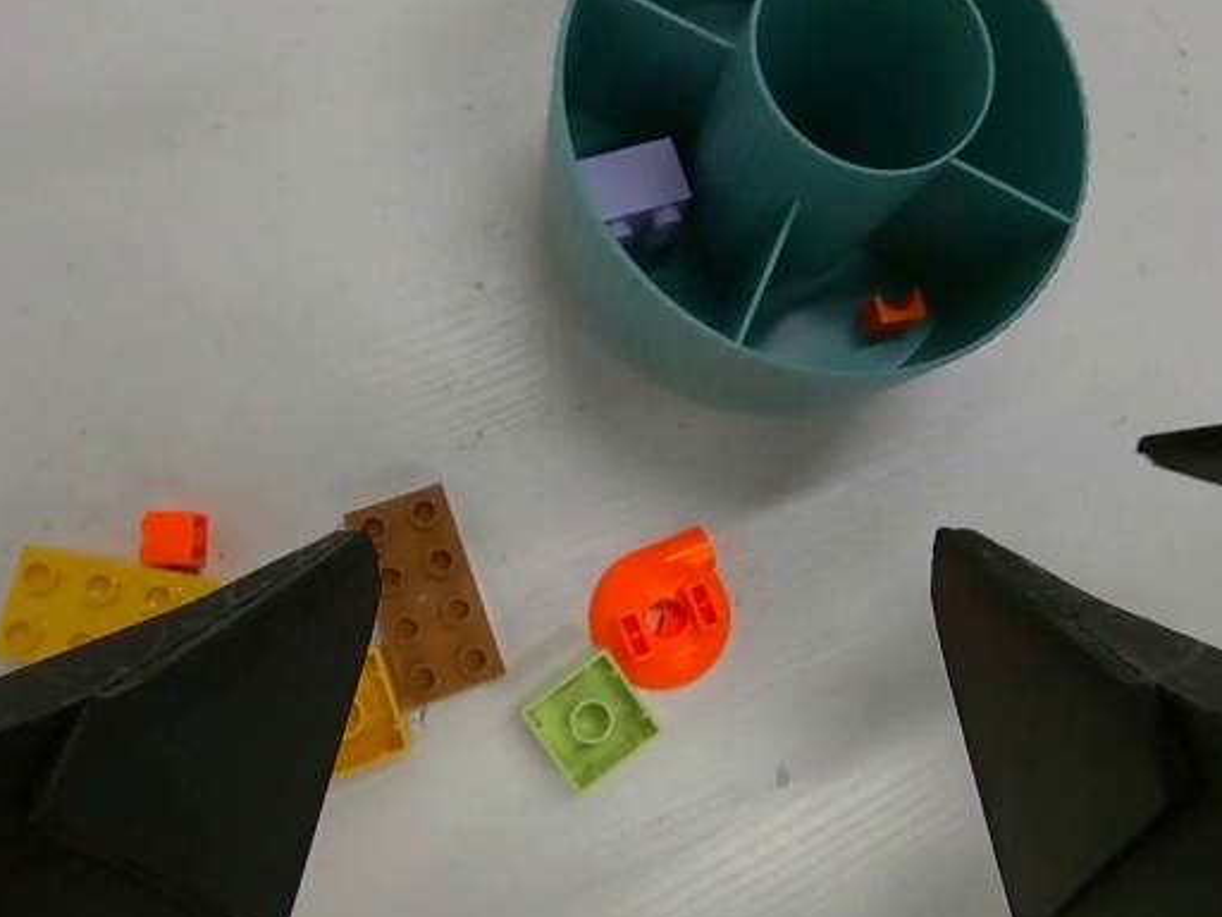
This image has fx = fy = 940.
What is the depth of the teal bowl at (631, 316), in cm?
26.3
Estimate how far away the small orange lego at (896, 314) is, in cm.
30.0
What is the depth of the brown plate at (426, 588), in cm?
29.2
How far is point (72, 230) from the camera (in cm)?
29.1
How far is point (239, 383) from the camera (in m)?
0.295
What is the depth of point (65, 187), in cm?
29.2
